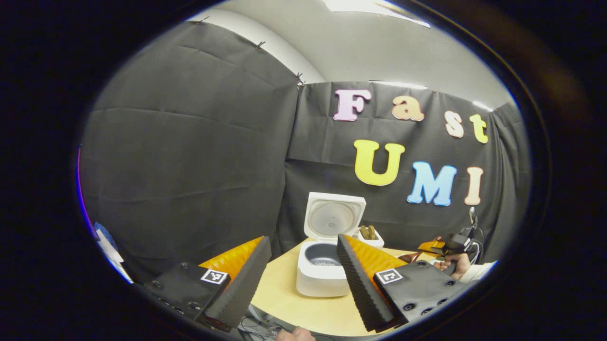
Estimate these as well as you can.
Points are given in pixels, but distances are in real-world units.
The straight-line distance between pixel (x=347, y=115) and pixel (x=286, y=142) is 57.1 cm.
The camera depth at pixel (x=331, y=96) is 118.9 cm.
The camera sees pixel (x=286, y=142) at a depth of 123.9 cm.
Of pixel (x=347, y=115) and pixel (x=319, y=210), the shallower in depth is pixel (x=319, y=210).
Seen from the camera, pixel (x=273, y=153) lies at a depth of 112.5 cm.
